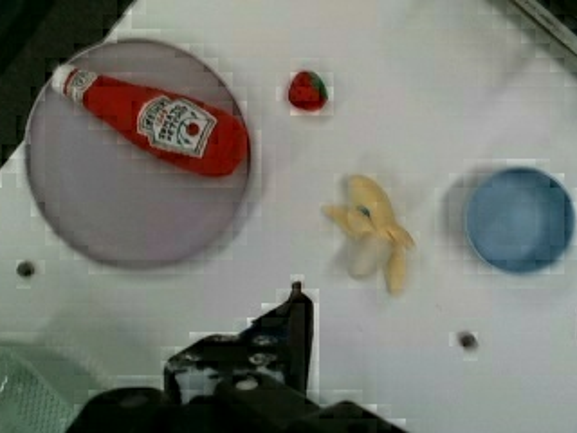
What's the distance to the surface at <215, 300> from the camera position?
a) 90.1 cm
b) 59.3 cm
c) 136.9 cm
b
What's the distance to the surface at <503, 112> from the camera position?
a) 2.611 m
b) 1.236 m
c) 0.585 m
c
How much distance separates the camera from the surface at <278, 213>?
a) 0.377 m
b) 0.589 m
b
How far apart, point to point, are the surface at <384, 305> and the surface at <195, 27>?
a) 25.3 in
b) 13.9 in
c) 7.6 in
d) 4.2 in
b
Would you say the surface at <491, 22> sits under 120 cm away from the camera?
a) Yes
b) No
a
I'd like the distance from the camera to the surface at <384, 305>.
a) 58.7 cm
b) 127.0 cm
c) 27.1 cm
a
